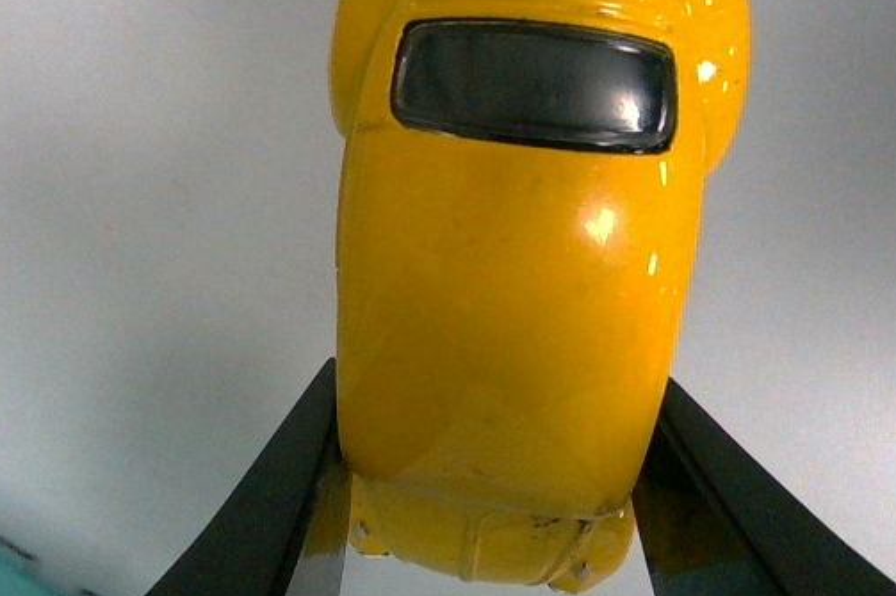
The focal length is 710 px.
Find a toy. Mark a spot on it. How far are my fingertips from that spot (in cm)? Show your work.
Where the fingertips would meet: at (471, 364), depth ≈ 10.2 cm
Toy: at (542, 43), depth ≈ 7.0 cm
Forward = object depth - fingertip depth = 7.0 - 10.2 = -3.2 cm
Right of the fingertips ≈ 0.4 cm
Down from the fingertips ≈ -3.8 cm
Straight-line distance = sqrt(forward^2 + right^2 + down^2) = sqrt((-3.2)^2 + 0.4^2 + (-3.8)^2) = 5.0 cm
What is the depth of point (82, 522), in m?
0.234
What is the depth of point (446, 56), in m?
0.072
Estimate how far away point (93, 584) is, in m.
0.232
